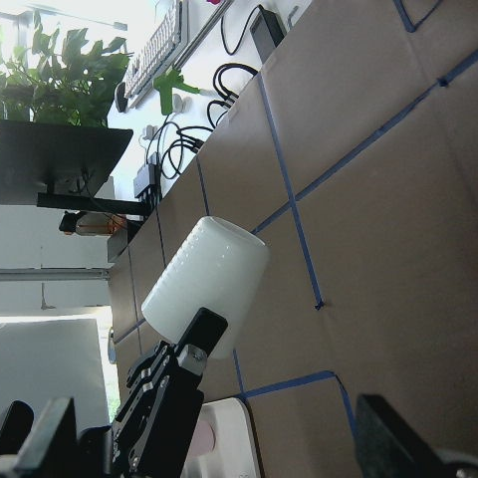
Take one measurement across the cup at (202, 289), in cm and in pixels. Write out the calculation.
True size ≈ 8.5 cm
Endpoints: (185, 331), (230, 223)
Size in the image = sqrt((230 - 185)^2 + (331 - 223)^2) = 117 px
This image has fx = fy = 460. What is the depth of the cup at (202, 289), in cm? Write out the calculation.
Distance from the camera = focal length * true size / size in the image = 460 * 8.5 / 117 = 33.4 cm
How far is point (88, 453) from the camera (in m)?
0.319
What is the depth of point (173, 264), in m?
0.340
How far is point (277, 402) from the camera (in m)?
0.693
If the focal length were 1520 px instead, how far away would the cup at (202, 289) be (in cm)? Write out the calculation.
Distance from the camera = focal length * true size / size in the image = 1520 * 8.5 / 117 = 110.4 cm
